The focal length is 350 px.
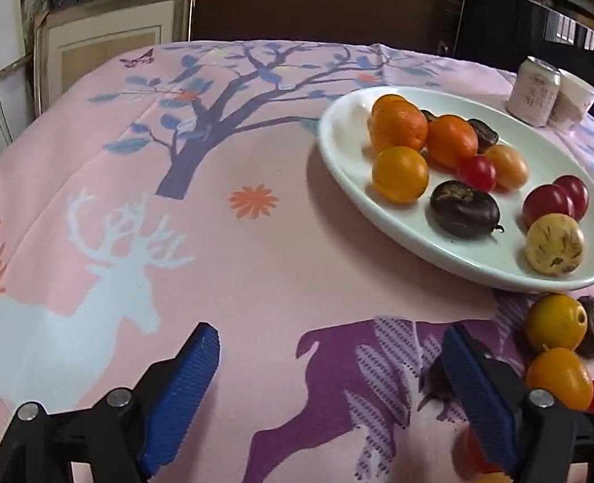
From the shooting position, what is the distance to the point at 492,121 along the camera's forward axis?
0.303 meters

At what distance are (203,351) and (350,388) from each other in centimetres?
7.2

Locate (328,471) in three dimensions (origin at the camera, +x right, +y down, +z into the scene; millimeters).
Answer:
(11, 93, 118)

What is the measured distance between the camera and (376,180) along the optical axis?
0.209 m

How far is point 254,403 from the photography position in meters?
0.138

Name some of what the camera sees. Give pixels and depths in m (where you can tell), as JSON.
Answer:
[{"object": "pink cloth", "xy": [278, 262], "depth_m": 0.193}, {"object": "glossy white oval ceramic plate", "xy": [352, 167]}]

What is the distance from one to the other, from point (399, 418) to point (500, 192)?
0.200 metres

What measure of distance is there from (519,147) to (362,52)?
0.975ft

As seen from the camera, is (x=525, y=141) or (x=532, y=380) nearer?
(x=532, y=380)

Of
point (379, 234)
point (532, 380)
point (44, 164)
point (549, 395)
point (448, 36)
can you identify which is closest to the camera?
point (549, 395)

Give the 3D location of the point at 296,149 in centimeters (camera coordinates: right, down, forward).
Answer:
(-0.1, -7.3, 27.1)

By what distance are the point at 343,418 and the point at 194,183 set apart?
0.183 metres

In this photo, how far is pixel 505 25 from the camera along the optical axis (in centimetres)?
80.7

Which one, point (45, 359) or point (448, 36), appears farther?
point (448, 36)

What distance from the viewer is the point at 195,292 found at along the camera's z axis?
0.578ft

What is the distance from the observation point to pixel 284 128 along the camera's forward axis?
295mm

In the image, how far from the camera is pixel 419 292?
0.182 m

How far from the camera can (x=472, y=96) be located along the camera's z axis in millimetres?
412
